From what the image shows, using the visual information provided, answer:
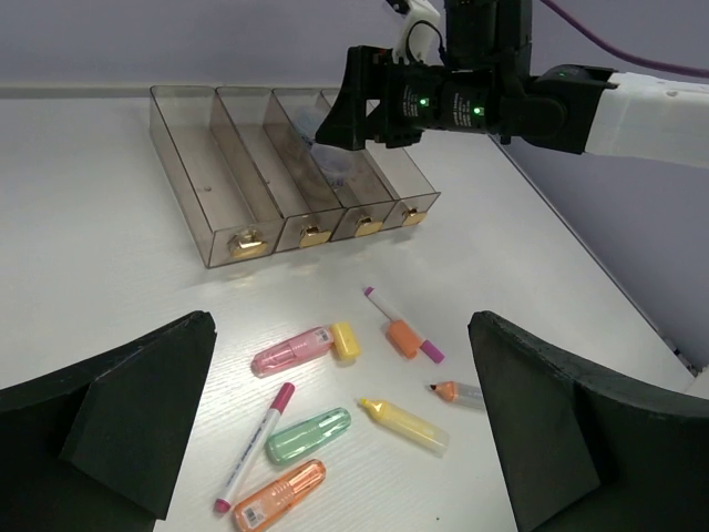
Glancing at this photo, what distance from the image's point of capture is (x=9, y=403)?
0.238ft

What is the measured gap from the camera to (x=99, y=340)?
1.237 ft

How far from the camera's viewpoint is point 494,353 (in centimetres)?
12.6

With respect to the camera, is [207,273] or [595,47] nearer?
[207,273]

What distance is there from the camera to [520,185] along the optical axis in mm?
812

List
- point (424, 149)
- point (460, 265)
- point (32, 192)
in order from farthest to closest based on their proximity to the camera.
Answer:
point (424, 149) > point (460, 265) > point (32, 192)

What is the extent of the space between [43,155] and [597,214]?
0.85 meters

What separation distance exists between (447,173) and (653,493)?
71.5 centimetres

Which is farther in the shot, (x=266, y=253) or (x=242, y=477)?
(x=266, y=253)

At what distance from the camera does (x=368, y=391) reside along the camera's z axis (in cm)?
45.2

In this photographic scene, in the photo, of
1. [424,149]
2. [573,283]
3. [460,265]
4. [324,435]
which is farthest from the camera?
[424,149]

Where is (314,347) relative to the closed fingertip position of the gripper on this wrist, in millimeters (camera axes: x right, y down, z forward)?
(-39, 61, 296)

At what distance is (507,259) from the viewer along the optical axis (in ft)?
2.19

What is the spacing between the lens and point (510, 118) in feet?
1.23

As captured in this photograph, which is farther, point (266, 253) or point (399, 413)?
point (266, 253)

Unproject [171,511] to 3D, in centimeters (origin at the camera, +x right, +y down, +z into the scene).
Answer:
(-14.3, 18.3, 32.9)

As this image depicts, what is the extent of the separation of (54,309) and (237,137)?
264mm

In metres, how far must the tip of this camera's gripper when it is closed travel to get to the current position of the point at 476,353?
0.05

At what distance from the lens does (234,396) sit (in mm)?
396

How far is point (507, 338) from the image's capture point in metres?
0.12

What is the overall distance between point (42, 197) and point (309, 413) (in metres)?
0.34

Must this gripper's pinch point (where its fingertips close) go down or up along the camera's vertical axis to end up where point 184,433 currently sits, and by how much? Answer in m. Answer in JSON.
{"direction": "down", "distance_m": 0.031}

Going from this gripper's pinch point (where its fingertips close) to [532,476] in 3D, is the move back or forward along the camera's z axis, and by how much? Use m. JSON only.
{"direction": "back", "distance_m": 0.050}

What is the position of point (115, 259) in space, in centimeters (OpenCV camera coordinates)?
(-23.9, -1.2, 42.5)

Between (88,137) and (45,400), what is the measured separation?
0.52 meters

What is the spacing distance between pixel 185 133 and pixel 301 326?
300mm

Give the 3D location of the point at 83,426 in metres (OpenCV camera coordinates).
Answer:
(-0.052, 0.029, 0.082)
